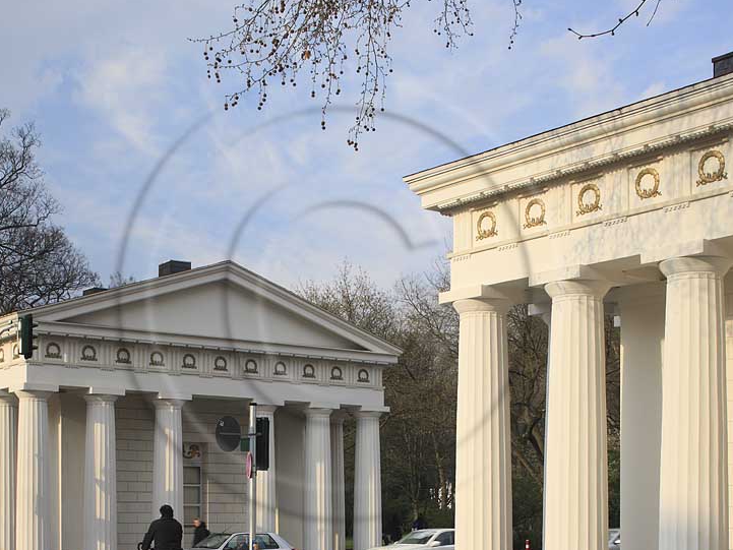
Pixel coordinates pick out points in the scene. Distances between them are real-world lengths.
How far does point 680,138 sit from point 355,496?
104 ft

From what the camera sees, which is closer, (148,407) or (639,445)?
(639,445)

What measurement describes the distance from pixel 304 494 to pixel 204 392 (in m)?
6.33

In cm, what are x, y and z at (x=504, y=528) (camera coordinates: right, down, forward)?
(268, 491, 2375)

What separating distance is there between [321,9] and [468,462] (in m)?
14.6

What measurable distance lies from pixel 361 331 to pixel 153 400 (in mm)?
8927

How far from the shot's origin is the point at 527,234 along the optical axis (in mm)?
23406

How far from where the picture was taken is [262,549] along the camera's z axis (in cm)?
3933

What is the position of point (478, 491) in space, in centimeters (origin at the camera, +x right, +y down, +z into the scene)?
(217, 420, 2373)

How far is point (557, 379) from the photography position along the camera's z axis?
2247cm

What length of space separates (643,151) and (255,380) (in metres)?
28.3

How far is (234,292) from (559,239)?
2562 cm

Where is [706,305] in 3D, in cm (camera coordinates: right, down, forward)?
(557, 50, 2023)

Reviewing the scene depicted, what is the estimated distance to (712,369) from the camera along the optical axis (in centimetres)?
2015

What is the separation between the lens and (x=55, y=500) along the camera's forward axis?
43972 millimetres

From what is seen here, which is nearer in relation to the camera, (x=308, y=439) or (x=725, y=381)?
(x=725, y=381)

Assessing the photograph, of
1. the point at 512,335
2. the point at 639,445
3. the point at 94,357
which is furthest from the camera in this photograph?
the point at 512,335

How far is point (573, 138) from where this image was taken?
22102 mm

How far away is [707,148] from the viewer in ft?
66.5

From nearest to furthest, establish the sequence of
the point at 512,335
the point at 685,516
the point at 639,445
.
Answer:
the point at 685,516
the point at 639,445
the point at 512,335

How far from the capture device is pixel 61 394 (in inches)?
1753

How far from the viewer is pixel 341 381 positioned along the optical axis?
49118 millimetres
